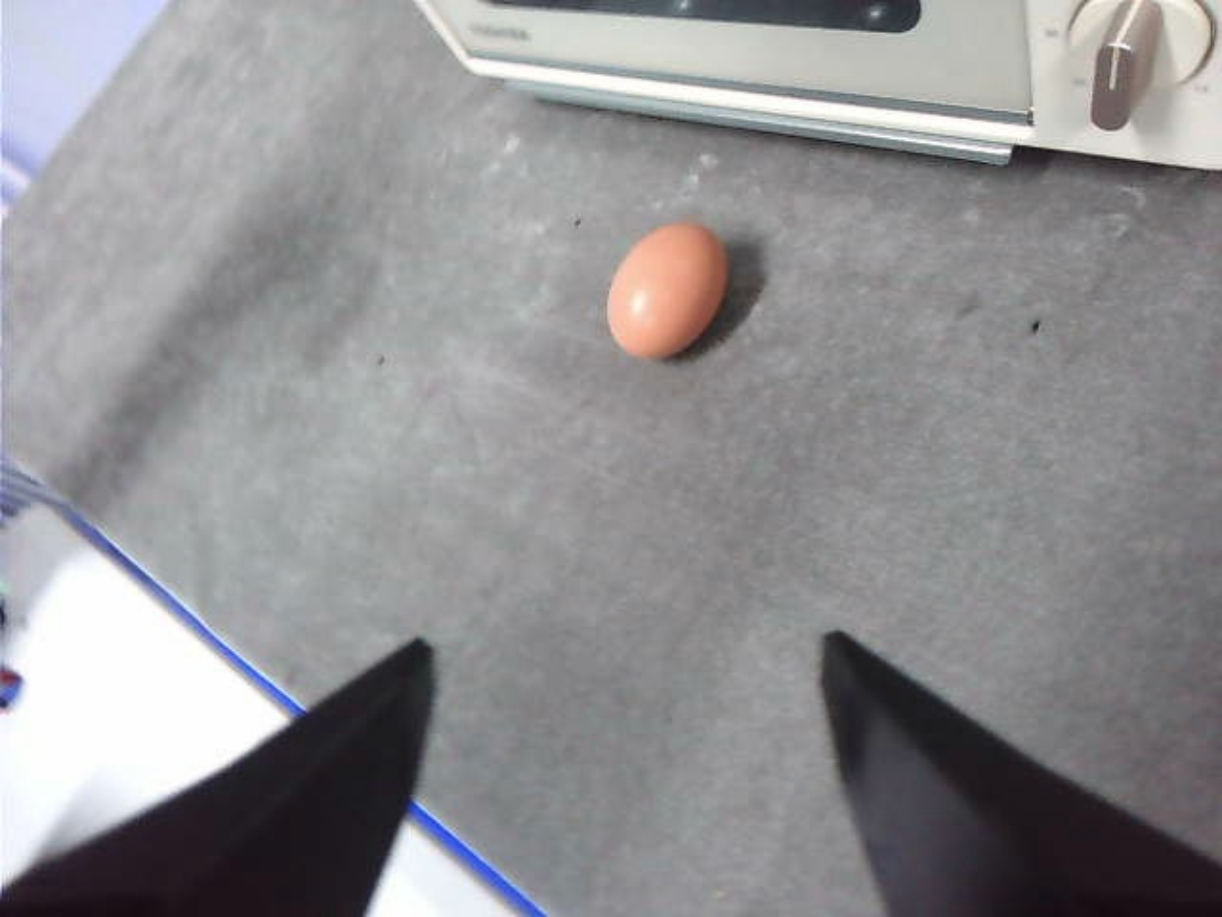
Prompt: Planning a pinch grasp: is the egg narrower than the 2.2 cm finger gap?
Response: no

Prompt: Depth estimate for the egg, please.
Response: Its depth is about 33.5 cm.

